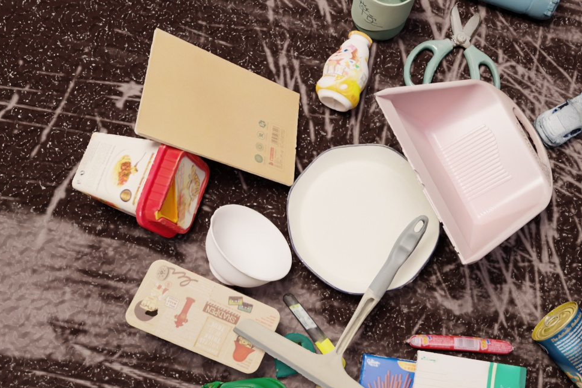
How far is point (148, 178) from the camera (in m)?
0.634
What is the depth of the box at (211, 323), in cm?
69.0
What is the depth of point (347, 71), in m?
0.738
